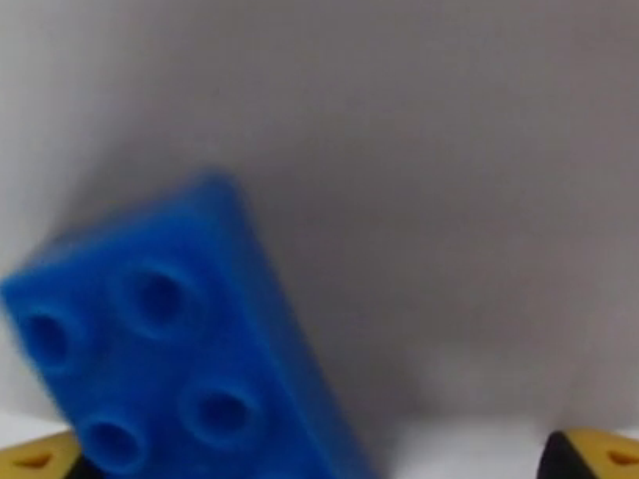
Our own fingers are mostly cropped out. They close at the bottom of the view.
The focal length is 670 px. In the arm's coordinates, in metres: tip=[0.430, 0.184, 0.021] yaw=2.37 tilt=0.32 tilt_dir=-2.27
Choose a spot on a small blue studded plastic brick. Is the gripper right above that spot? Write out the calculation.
Small blue studded plastic brick: at (155, 324)
Where the gripper would land: (355, 472)
Gap right in the picture ≈ -0.021 m
Gap up in the picture ≈ 0.032 m
Picture right, in the arm's axes = (cos(yaw), sin(yaw)) = (cos(2.37), sin(2.37)) = (-0.717, 0.697)
Picture up, in the arm's axes = (-sin(yaw), cos(yaw)) = (-0.697, -0.717)
Move = gap right × picture right + gap up × picture up = -0.021 × (-0.717, 0.697) + 0.032 × (-0.697, -0.717) = (-0.007, -0.038) m
New position = tip + move = (0.430, 0.184) + (-0.007, -0.038) = (0.423, 0.146) m
Length of the move = √((-0.007)² + (-0.038)²) = 0.039 m
Lined up (within 0.02 m)? 0.039 ≥ 0.02, so no
